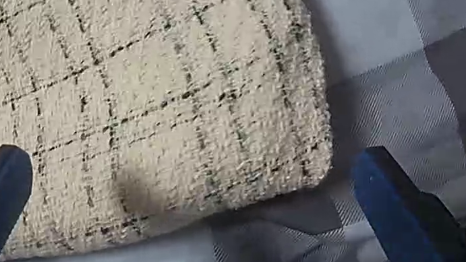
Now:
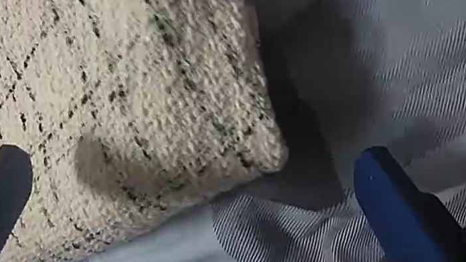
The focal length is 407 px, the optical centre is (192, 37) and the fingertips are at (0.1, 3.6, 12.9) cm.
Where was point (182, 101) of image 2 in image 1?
[280, 112]
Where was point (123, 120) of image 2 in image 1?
[229, 116]
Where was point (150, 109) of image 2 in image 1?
[256, 112]
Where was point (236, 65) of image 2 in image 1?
[317, 99]
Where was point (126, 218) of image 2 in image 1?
[185, 205]
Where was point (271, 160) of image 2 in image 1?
[320, 173]
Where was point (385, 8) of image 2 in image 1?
[381, 103]
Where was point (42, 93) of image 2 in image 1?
[124, 83]
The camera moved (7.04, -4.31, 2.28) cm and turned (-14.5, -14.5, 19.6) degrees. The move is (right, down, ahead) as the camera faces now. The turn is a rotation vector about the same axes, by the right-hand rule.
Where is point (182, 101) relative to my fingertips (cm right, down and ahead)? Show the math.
Same point in image 1: (280, 112)
Lens distortion: small
With the camera's turn undone = (280, 112) rotated by (14.5, 14.5, -19.6) degrees = (399, -44)
Parallax in x = 399 - 182 = 217 px
Pixels from centre = 399 - 192 = 207 px
Depth = (focal length * move right - pixels from centre * move ahead) / parallax = (407 * 7.04 - 207 * 2.28) / 217 = (2865.28 - 471.96) / 217 = 2393.32 / 217 = 11.0 cm
Right of the camera = (x - centre x) * depth / focal length = (182 - 192) * 11.0 / 407 = -0.3 cm
Down from the camera = (y - centre y) * depth / focal length = (101 - 37) * 11.0 / 407 = 1.7 cm
From the fingertips = (right, down, depth) - fingertips = (-0.3, 1.7, 11.0) - (0.1, 3.6, 12.9) = (-0.4, -1.9, -1.9) cm
Between the fingers? no
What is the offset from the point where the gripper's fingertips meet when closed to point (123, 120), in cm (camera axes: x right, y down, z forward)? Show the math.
Same point in image 1: (229, 116)
Lens distortion: small
With the camera's turn undone = (229, 116) rotated by (14.5, 14.5, -19.6) degrees = (343, -21)
Parallax in x = 343 - 123 = 220 px
Pixels from centre = 343 - 192 = 151 px
Depth = (focal length * move right - pixels from centre * move ahead) / parallax = (407 * 7.04 - 151 * 2.28) / 220 = (2865.28 - 344.28) / 220 = 2521 / 220 = 11.5 cm
Right of the camera = (x - centre x) * depth / focal length = (123 - 192) * 11.5 / 407 = -1.9 cm
Down from the camera = (y - centre y) * depth / focal length = (120 - 37) * 11.5 / 407 = 2.3 cm
From the fingertips = (right, down, depth) - fingertips = (-1.9, 2.3, 11.5) - (0.1, 3.6, 12.9) = (-2.0, -1.3, -1.4) cm
Between the fingers? maybe
